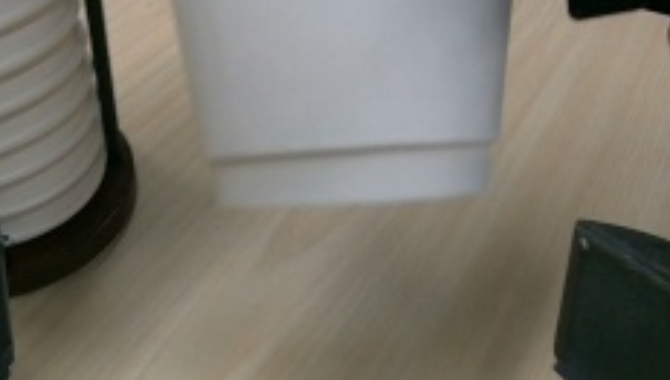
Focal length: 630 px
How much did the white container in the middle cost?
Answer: Can't tell from the photo
Distance from camera: which is greater, the spot at pixel (294, 375) or the spot at pixel (172, 172)?
Answer: the spot at pixel (172, 172)
Is the camera closer to the held cup near (352, 15) than to the spot at pixel (201, 369)? Yes or no?
Answer: yes
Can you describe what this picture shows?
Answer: A white, cup-like container is seen above a light wood-grain surface, with a ridged white stack on a dark base to the left and dark gripper parts at the edges.
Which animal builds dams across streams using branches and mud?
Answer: The beaver
i need the depth for the spot at pixel (239, 76)
Answer: 117 mm
Are the camera and the spot at pixel (163, 190) separated by more than 600 mm? Yes or no?
Answer: no
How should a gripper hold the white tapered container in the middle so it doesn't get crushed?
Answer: Gently, by its sides
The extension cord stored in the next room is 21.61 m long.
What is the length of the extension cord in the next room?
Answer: The extension cord is 21.61 m long.
